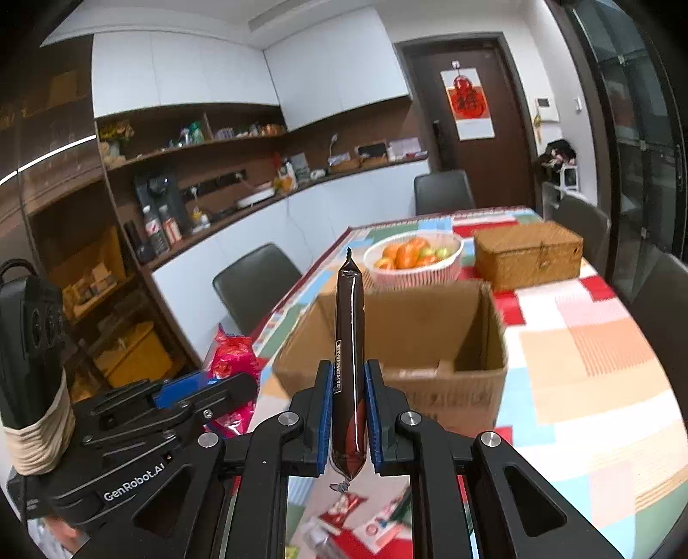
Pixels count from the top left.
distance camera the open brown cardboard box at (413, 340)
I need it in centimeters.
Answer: Approx. 36.7 centimeters
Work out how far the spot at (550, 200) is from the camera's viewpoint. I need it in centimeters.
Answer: Approx. 160.0 centimeters
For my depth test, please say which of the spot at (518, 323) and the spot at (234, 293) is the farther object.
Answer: The spot at (234, 293)
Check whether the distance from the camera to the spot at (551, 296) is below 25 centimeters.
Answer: No
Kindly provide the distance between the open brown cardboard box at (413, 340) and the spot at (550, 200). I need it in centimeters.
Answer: Approx. 217.0 centimeters
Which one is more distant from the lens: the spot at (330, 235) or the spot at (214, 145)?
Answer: The spot at (330, 235)
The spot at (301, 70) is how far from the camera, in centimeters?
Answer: Approx. 150.6 centimeters
